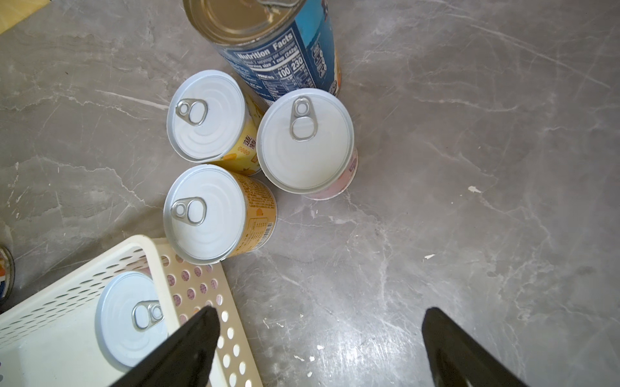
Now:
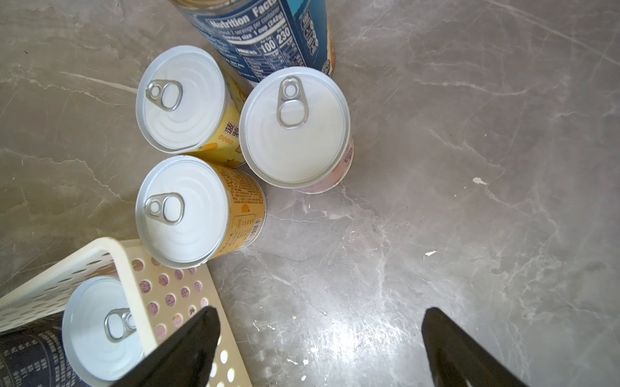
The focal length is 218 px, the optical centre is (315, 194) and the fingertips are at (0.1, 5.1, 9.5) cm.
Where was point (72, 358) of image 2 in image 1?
[101, 345]
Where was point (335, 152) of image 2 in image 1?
[341, 162]
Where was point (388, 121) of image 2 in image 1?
[389, 134]
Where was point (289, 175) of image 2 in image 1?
[299, 182]
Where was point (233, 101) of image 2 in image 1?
[251, 117]
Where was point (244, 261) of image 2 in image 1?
[256, 262]
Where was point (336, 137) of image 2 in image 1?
[341, 149]
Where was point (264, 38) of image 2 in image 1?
[281, 66]
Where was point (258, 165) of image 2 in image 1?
[272, 173]
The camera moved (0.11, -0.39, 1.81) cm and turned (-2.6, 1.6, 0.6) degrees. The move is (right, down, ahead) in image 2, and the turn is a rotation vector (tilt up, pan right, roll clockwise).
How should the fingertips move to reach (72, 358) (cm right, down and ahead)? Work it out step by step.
Match in image 1: (101, 345)
Lens distortion: small
Corrected for the turn = (101, 345) rotated by (2.6, -1.6, -0.6) degrees = (97, 337)
Disparity in x = 97 − 72 = 25 px
Pixels from centre = 97 − 315 = -218 px
Depth = (focal length × move right − pixels from centre × move ahead) / disparity = (218 × 0.11 − (-218) × 1.81) / 25 = (23.98 − (-394.58)) / 25 = 418.56 / 25 = 16.7 cm
Right of the camera ≈ -18.7 cm
Down from the camera ≈ 11.7 cm
Offset = (right, down, depth) − fingertips = (-18.7, 11.7, 16.7) − (0.1, 5.1, 9.5) = (-18.8, 6.6, 7.2) cm
If I closed now, would that point be between the fingertips? no
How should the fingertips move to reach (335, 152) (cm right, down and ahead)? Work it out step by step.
Match in image 1: (341, 162)
Lens distortion: small
Corrected for the turn = (341, 162) rotated by (2.6, -1.6, -0.6) degrees = (335, 152)
Disparity in x = 335 − 335 = 0 px, too small to triangulate
Depth ≈ 14.1 cm
Right of the camera ≈ 1.3 cm
Down from the camera ≈ -2.5 cm
Offset = (right, down, depth) − fingertips = (1.3, -2.5, 14.1) − (0.1, 5.1, 9.5) = (1.2, -7.6, 4.6) cm
If I closed now, would that point be between the fingertips? no
